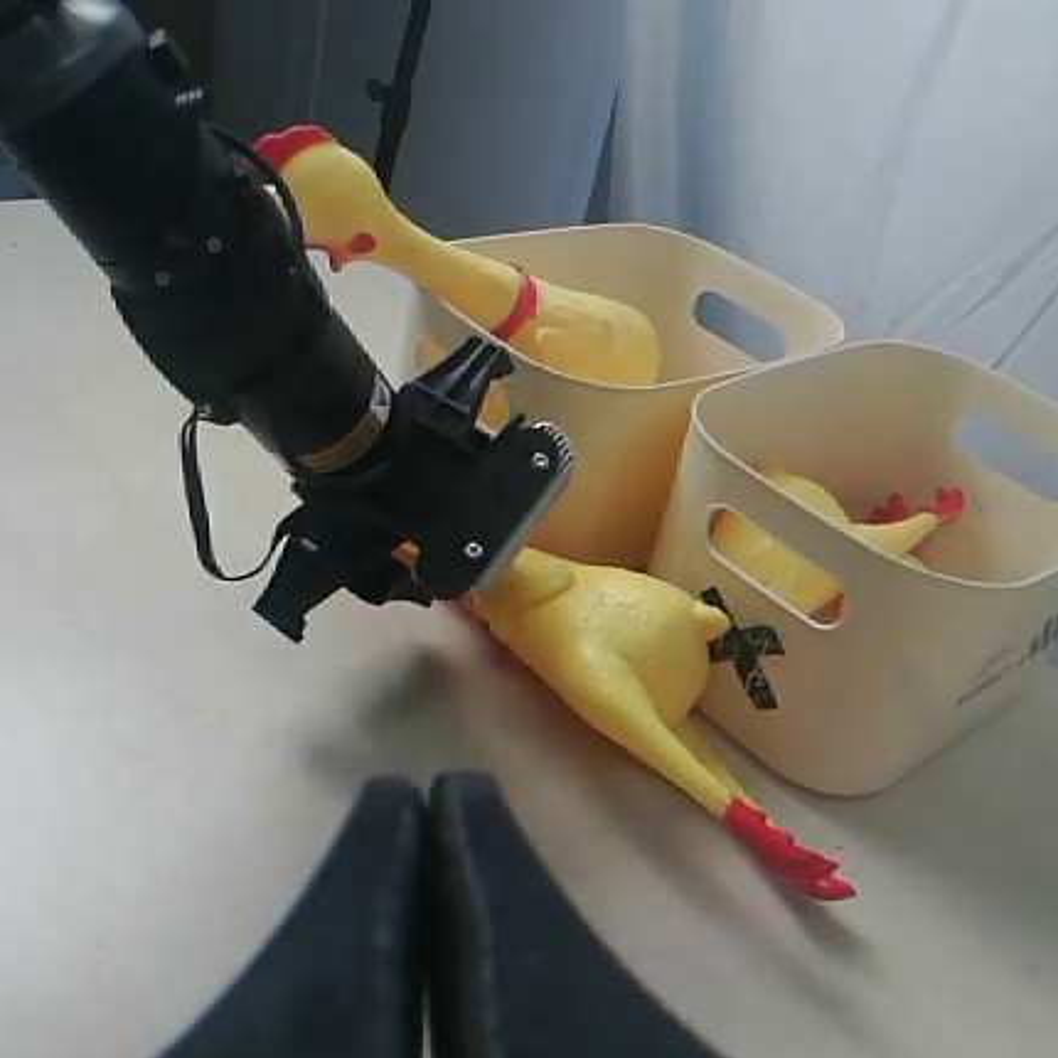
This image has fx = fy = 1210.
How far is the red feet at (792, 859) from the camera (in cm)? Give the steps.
True size ≈ 6.3 cm
Endpoints: (726, 815), (849, 897)
Size in pixels = sqrt((849 - 726)^2 + (897 - 815)^2) = 148 px
Depth = focal length * true size / size in pixels = 1210 * 6.3 / 148 = 51.5 cm
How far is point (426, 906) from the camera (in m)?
0.10
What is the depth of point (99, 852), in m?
0.49
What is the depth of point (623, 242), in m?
0.79
